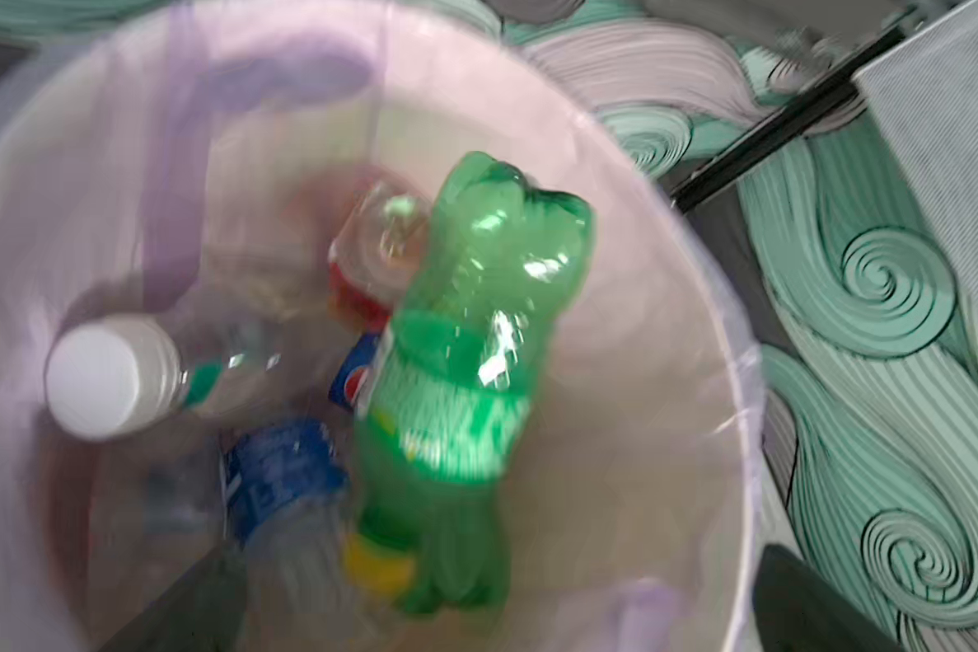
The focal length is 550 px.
> Is the blue label seen at (283, 468) less than 120 mm away from the gripper tips or not?
no
